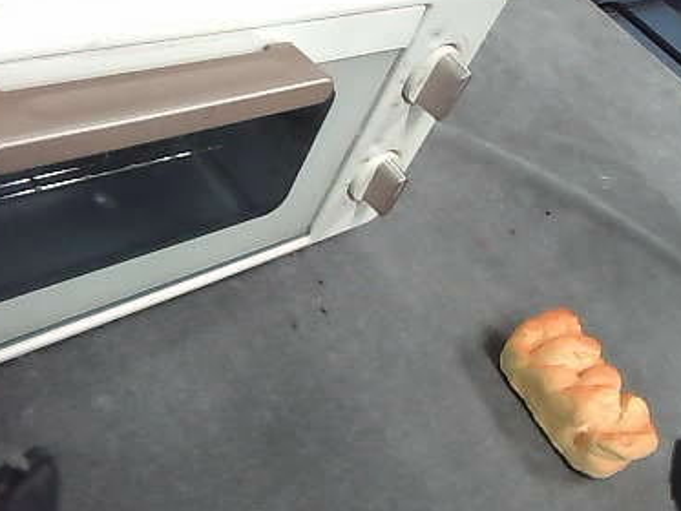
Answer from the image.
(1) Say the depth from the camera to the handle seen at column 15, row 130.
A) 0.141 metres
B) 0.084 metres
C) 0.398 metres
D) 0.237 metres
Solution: D
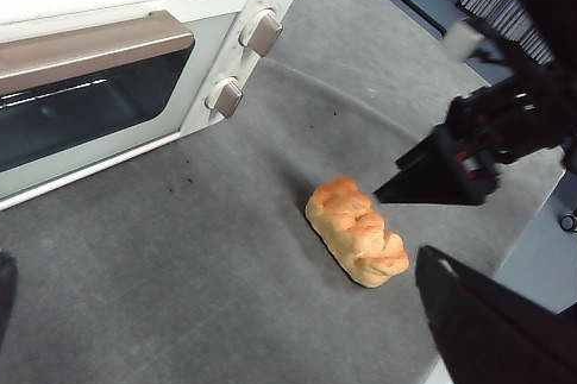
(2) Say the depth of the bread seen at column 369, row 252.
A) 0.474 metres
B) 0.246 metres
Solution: A
